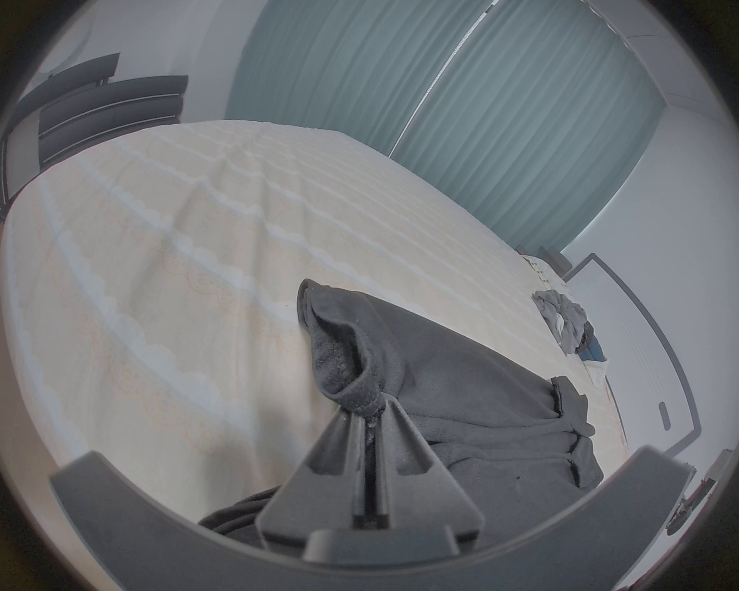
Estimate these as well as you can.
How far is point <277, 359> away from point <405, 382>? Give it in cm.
9.1 cm
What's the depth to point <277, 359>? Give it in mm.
109 mm
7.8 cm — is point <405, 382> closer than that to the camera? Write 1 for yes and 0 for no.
0
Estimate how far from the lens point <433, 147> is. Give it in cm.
117.4 cm
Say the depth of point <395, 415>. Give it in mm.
72 mm
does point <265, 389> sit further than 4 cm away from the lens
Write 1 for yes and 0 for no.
1
